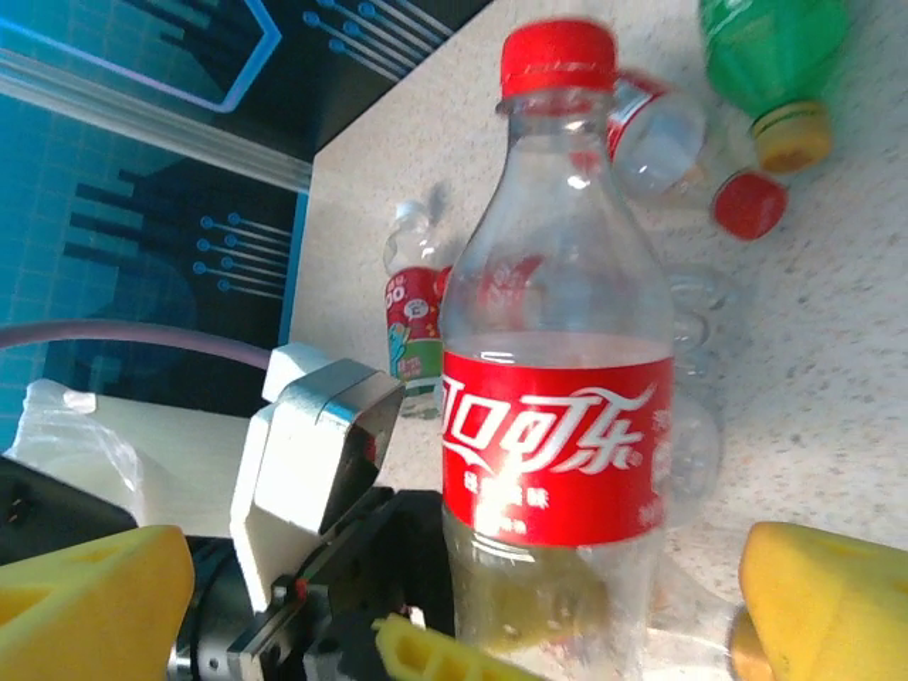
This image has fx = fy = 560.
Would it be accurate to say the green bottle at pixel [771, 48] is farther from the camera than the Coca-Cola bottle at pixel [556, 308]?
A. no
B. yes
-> B
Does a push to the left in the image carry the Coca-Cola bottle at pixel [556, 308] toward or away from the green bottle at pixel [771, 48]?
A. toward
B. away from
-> B
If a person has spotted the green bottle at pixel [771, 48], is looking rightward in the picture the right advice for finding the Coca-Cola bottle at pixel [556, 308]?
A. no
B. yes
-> A
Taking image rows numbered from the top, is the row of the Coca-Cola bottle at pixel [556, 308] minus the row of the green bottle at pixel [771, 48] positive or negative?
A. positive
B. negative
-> A
